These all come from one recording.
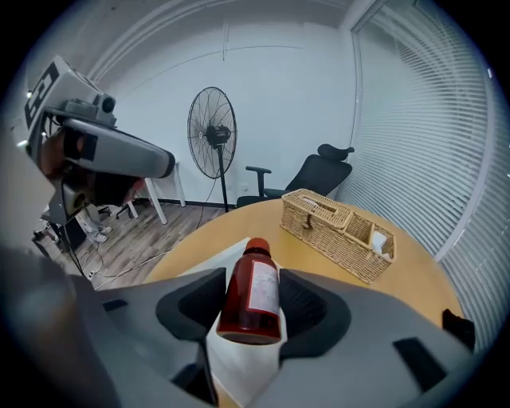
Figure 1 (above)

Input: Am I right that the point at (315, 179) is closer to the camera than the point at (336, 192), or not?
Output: Yes.
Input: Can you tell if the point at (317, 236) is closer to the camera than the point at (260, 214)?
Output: Yes.
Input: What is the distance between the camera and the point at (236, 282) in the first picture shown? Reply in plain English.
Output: I'd estimate 8 cm.
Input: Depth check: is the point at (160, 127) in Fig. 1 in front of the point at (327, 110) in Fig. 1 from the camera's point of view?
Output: No.
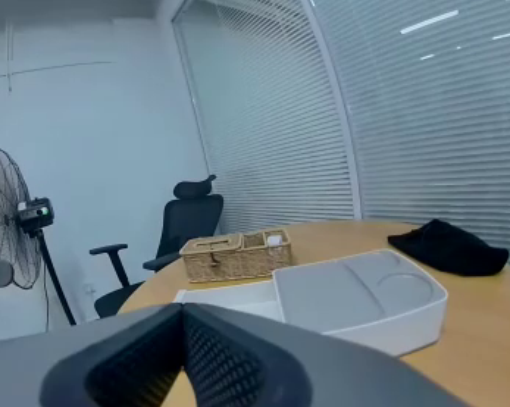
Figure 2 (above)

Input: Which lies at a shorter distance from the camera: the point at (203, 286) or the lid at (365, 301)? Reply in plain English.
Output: The lid at (365, 301) is nearer the lens.
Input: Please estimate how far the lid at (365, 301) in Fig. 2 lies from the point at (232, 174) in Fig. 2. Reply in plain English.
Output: Roughly 123 cm in a straight line.
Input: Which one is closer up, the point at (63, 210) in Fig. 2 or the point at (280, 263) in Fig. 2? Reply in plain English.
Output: The point at (280, 263) in Fig. 2 sits closer.
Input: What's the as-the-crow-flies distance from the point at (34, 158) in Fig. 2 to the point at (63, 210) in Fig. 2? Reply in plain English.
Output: Close to 42 cm.
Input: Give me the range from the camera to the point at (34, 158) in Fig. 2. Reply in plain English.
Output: Approximately 97 cm.
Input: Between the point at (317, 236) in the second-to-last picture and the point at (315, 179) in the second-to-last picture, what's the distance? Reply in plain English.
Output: Around 77 cm, point to point.
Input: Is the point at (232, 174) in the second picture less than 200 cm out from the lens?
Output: Yes.
